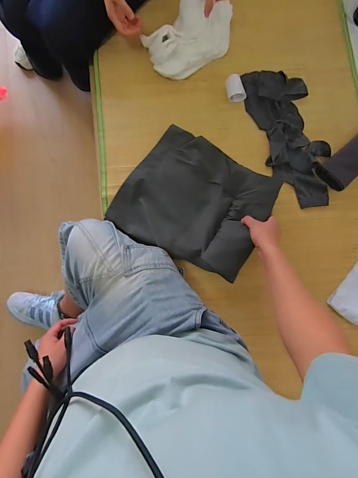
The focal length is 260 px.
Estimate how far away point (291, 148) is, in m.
0.69
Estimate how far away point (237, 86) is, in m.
0.69
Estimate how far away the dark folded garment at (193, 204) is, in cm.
64.2
